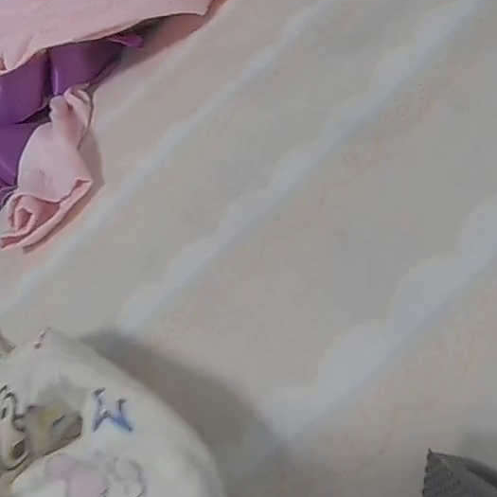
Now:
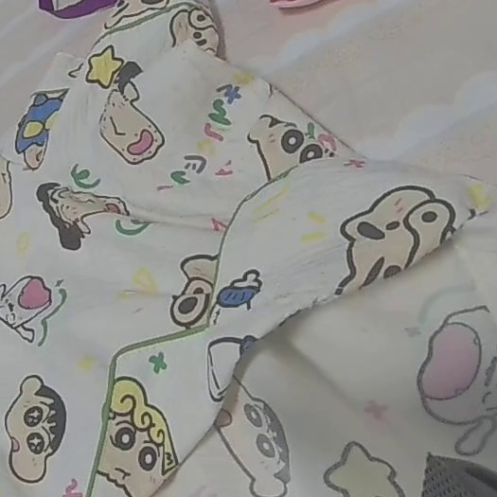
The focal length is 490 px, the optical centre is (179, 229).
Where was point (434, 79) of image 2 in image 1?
[104, 304]
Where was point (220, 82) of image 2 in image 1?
out of view
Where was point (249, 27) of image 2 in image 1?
out of view
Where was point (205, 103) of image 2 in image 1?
out of view
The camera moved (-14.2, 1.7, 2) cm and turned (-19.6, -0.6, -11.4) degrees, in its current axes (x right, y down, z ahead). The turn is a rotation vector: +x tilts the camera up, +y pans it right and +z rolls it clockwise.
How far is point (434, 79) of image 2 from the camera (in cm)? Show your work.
Same point in image 1: (104, 304)
Lens distortion: too large to triangulate
Depth ≈ 19.5 cm
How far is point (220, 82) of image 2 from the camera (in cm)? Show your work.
Same point in image 1: out of view, so can't triangulate
Depth ≈ 21.9 cm
